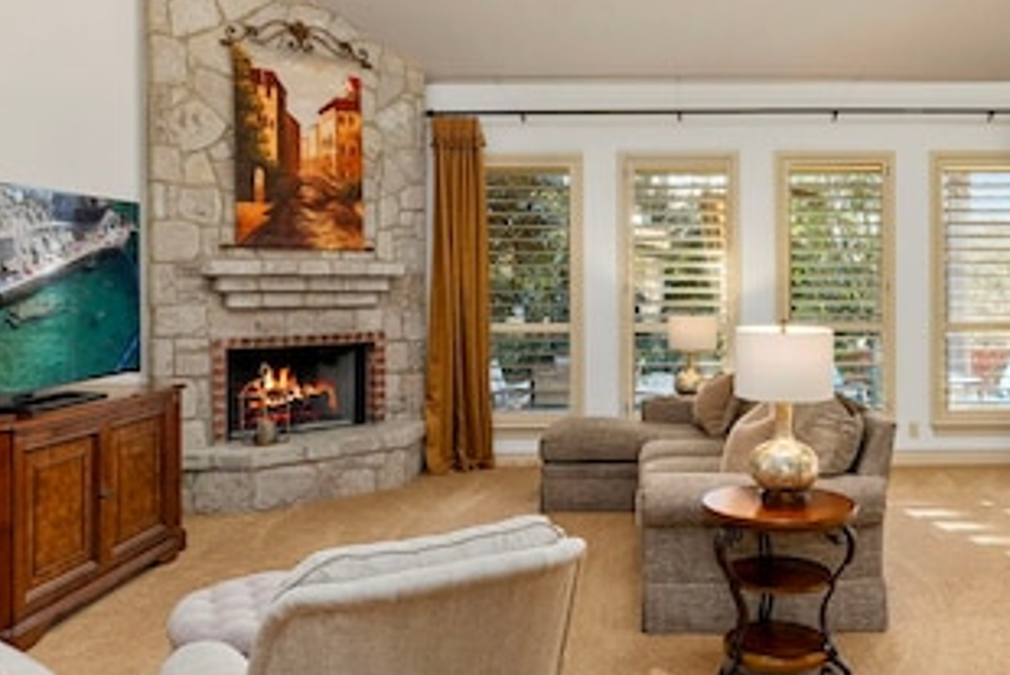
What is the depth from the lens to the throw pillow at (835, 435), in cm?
372.6
